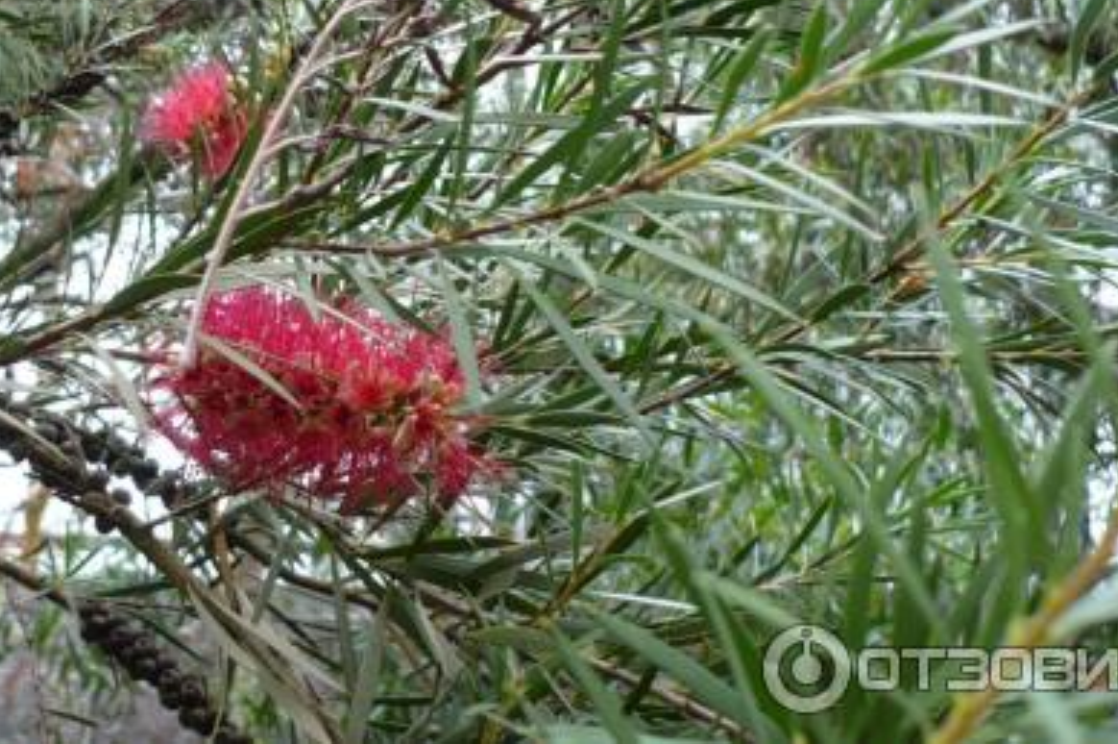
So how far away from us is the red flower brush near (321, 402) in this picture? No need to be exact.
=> 26 in
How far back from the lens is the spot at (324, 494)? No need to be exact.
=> 27 in
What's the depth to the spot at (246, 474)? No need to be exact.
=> 26 in
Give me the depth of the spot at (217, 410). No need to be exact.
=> 26 in
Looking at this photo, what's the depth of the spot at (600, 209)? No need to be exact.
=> 23 in
